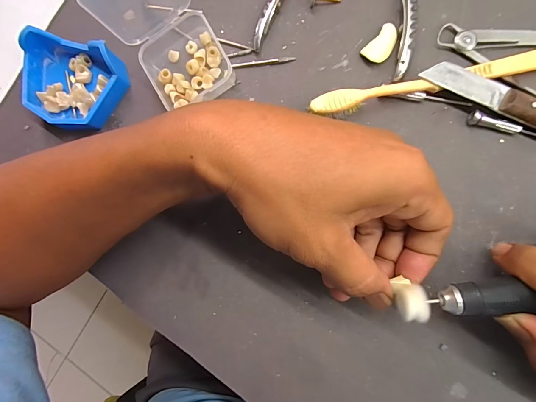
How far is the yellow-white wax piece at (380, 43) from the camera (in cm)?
20.6
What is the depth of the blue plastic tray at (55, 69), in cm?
23.3
